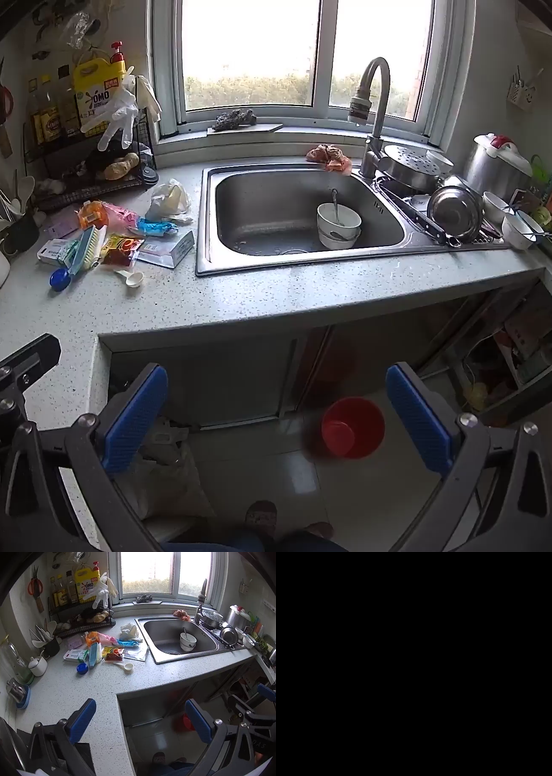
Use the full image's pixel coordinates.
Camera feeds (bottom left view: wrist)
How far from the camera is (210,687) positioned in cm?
63.0

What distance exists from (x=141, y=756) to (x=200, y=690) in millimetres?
752

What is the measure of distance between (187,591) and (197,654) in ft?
2.500

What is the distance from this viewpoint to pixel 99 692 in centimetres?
30.3

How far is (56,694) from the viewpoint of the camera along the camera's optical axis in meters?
0.287

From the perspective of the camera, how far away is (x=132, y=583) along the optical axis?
58.9cm

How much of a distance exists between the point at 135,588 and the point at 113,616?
28.4 cm

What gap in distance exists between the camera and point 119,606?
615mm

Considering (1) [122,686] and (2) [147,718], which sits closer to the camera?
(1) [122,686]

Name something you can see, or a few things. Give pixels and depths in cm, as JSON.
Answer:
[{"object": "speckled countertop", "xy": [72, 689], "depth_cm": 30.4}]

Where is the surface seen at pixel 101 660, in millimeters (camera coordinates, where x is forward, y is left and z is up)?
(391, 148, 31)

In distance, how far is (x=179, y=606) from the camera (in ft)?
2.234

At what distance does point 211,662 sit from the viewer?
380mm

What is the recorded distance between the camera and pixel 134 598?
0.649 meters

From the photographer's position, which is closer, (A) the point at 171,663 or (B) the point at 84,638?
(A) the point at 171,663

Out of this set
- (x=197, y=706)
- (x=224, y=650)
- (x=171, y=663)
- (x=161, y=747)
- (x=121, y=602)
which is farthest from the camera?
(x=161, y=747)

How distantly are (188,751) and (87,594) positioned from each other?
55.49 inches

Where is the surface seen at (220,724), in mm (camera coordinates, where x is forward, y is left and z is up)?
(58, -68, -46)
